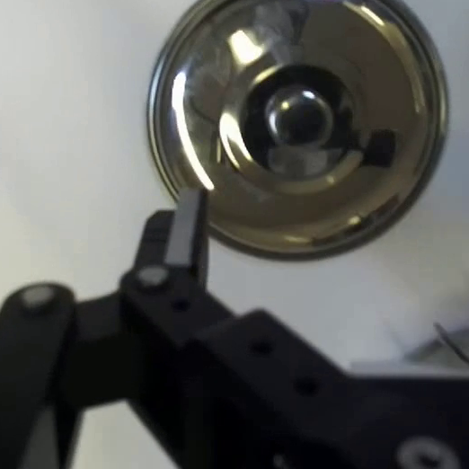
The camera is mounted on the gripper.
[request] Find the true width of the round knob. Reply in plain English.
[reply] Something like 0.021 meters.
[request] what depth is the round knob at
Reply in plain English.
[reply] I'd estimate 0.201 meters.
